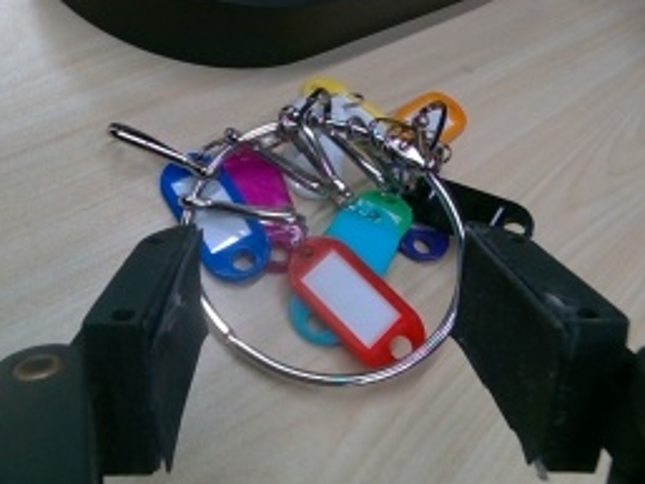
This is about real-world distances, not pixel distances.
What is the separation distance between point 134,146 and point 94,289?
0.053 m

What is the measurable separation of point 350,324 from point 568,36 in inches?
10.02

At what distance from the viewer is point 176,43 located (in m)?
0.196

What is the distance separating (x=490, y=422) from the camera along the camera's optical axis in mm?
170

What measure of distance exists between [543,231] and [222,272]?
13.4cm

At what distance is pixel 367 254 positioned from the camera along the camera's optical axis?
0.171 metres

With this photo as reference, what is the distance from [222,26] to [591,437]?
6.75 inches

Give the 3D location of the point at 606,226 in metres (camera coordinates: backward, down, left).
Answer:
(-0.240, -0.007, -0.119)

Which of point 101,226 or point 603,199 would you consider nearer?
point 101,226

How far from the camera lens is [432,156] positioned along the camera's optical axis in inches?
7.79

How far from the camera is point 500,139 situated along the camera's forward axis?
9.75 inches

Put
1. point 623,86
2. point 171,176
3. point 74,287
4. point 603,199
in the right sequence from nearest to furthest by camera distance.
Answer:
point 74,287 < point 171,176 < point 603,199 < point 623,86

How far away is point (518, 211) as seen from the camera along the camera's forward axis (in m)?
0.192

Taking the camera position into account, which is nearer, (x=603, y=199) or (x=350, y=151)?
(x=350, y=151)

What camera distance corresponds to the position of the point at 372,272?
0.168m

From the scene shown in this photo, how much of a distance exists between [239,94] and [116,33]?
0.051 m

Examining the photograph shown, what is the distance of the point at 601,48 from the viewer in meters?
0.329

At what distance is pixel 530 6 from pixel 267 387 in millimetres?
287

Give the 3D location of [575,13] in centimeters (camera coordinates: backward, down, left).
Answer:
(-34.2, -14.0, -15.4)

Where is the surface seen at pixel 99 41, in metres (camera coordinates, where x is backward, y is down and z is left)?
(-0.194, -0.075, 0.083)

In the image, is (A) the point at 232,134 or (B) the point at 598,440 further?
(A) the point at 232,134

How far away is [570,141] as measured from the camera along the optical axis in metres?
0.266

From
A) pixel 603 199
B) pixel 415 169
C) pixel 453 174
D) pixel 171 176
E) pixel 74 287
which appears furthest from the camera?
pixel 603 199
